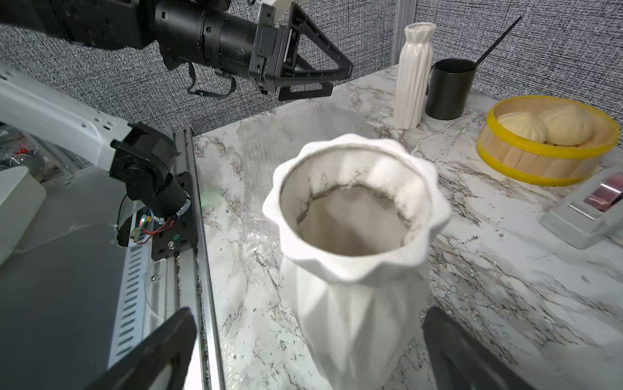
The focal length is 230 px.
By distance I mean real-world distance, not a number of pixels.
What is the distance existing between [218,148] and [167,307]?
391 millimetres

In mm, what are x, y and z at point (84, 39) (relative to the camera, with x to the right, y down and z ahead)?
(-233, -148, 235)

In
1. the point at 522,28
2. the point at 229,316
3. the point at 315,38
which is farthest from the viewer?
the point at 522,28

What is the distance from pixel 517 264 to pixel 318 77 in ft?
1.102

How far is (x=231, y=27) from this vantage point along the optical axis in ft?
0.771

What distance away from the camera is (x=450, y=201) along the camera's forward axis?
15.47 inches

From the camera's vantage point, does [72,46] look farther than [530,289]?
Yes

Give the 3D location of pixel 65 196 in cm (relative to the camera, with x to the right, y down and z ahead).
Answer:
(-59.5, 0.2, 56.0)

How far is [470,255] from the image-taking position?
1.068ft

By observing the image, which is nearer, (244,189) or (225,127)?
(244,189)

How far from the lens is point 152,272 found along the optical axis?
1.244ft

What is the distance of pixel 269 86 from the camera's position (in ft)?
0.810

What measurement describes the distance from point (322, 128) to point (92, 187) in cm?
58.5

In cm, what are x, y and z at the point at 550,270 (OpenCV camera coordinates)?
(29.9, 8.9, 29.7)

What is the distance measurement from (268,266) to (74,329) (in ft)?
0.927

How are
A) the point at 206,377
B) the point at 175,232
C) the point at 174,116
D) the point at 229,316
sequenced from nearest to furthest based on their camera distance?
the point at 206,377
the point at 229,316
the point at 175,232
the point at 174,116

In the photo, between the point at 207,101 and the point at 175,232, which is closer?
the point at 175,232

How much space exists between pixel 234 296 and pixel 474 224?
1.213ft

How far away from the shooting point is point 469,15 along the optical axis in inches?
23.00

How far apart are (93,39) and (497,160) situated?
58.0cm

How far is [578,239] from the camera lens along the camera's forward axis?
11.91 inches

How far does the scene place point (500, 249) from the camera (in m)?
0.325

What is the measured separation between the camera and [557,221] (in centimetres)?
31.8
